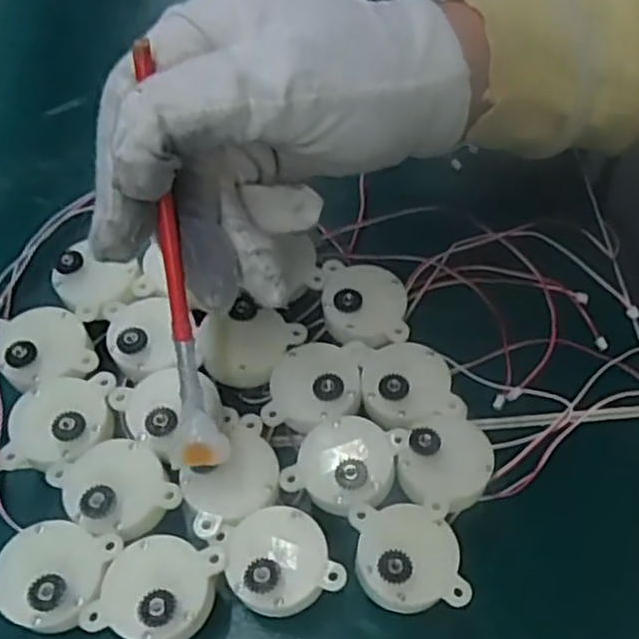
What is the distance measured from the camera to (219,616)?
0.821 ft

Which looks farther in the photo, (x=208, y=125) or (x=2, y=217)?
(x=2, y=217)

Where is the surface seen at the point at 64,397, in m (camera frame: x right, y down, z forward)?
(-0.088, 0.028, 0.270)

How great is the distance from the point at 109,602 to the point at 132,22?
31.6 centimetres

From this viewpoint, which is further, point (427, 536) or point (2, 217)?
point (2, 217)

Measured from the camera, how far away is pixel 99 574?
0.23m

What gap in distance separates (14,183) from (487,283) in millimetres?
218

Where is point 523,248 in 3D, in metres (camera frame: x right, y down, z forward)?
(0.089, -0.030, 0.323)

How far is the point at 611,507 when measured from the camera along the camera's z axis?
0.27 metres

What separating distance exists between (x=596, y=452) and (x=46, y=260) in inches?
9.35

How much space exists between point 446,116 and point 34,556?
0.635ft

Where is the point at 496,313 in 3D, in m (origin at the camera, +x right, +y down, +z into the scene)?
(0.074, -0.002, 0.308)

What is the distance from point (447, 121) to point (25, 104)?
0.777 ft

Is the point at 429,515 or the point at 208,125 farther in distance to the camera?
the point at 429,515

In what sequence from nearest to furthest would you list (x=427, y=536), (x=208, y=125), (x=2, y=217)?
(x=208, y=125) → (x=427, y=536) → (x=2, y=217)

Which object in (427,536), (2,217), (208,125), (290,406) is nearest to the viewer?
(208,125)

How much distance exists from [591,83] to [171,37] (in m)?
0.16

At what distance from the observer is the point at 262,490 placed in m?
0.25

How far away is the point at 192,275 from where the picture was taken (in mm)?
227

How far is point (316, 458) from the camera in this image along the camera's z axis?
0.834ft

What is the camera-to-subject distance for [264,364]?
27.6 cm

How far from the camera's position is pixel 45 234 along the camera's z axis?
0.33m

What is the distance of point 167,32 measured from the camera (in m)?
0.22
